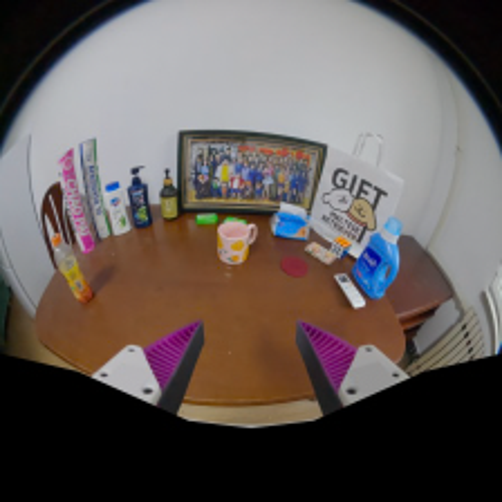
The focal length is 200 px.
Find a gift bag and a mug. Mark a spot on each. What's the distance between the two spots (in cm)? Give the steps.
Gift bag: at (350, 207), depth ≈ 62.5 cm
Mug: at (236, 240), depth ≈ 53.6 cm
Gap across the image ≈ 41.4 cm
Depth gap = 62.5 - 53.6 = 8.9 cm
Total distance = √(gap across the image² + depth gap²) = √(41.4² + 8.9²) = 42.3 cm
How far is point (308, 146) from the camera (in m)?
0.718
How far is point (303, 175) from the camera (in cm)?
79.0
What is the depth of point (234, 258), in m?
0.576
